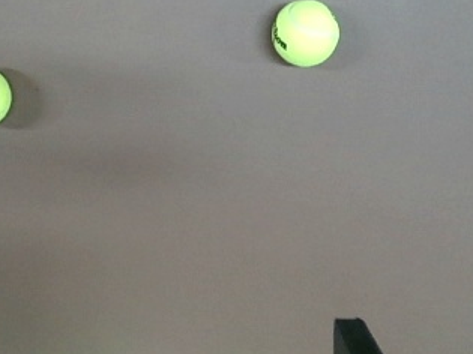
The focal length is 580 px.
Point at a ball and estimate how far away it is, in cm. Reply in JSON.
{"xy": [307, 26], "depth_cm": 57.8}
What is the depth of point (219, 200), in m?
0.680
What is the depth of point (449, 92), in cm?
64.4
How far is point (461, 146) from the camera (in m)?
0.658
